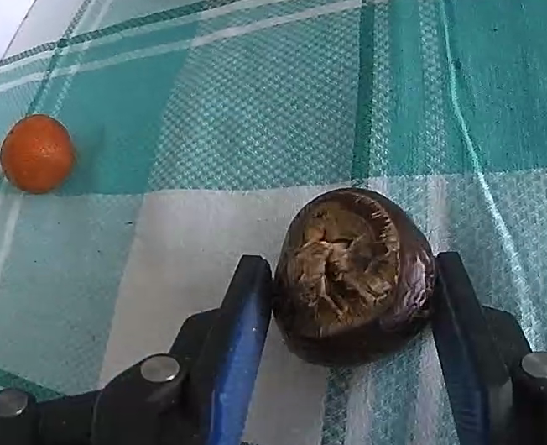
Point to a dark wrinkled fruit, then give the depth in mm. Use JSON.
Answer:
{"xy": [352, 274], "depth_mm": 106}

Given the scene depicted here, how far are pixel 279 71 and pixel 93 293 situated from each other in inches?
4.00

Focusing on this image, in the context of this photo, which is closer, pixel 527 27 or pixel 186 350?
pixel 186 350

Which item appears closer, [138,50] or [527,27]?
[527,27]

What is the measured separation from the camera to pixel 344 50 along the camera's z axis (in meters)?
0.169

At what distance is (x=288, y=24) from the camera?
0.187m

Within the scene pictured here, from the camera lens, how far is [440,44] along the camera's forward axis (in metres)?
0.153

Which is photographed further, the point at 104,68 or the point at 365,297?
the point at 104,68

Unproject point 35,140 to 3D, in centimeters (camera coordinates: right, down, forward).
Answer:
(-9.4, -2.8, 18.6)

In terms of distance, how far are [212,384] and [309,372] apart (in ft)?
0.166

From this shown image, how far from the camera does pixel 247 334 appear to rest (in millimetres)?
99

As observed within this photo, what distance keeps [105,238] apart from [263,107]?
73mm

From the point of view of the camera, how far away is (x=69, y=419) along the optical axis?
77 mm

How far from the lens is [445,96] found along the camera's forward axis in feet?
0.473

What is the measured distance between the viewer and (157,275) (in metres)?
0.162

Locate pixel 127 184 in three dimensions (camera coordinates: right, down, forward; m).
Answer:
(-0.055, -0.013, 0.187)

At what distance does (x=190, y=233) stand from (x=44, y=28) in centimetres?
20.7

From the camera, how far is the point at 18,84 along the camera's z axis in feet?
0.870
